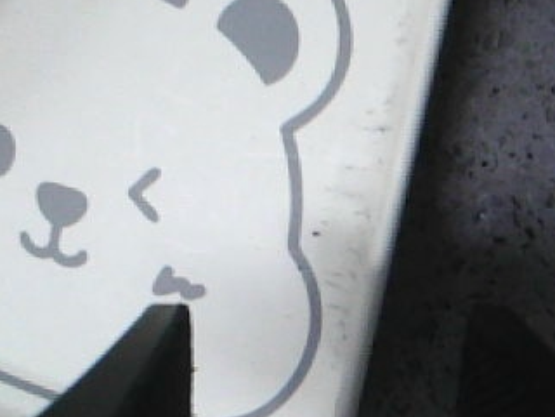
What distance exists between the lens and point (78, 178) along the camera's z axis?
174 mm

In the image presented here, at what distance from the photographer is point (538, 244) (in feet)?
0.47

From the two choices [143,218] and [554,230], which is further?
[143,218]

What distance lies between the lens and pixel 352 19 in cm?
14.9

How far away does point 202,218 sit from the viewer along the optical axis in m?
0.16

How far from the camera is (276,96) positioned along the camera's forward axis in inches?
6.13

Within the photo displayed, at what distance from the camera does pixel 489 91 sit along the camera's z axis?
0.14m

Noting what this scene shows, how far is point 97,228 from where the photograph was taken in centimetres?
17.3

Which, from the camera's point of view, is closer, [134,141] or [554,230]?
[554,230]

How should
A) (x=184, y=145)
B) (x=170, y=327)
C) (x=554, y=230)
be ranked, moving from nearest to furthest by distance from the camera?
(x=170, y=327) → (x=554, y=230) → (x=184, y=145)

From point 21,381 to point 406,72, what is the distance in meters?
0.10

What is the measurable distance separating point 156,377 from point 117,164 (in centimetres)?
7.8

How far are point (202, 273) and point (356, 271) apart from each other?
31 millimetres

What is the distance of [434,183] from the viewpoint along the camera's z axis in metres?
0.15

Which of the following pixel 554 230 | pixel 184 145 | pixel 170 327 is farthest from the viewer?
pixel 184 145

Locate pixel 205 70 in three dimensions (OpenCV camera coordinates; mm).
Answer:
(-14, -26, 161)

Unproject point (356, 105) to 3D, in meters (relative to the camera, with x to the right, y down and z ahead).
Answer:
(0.014, -0.018, 0.150)

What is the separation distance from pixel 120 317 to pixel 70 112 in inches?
1.65

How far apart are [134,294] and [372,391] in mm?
50

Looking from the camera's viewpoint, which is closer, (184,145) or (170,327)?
(170,327)

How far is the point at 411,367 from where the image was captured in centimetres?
15.4

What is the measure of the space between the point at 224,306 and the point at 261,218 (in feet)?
0.06

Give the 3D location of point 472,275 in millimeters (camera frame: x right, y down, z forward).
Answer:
(34, 12, 148)
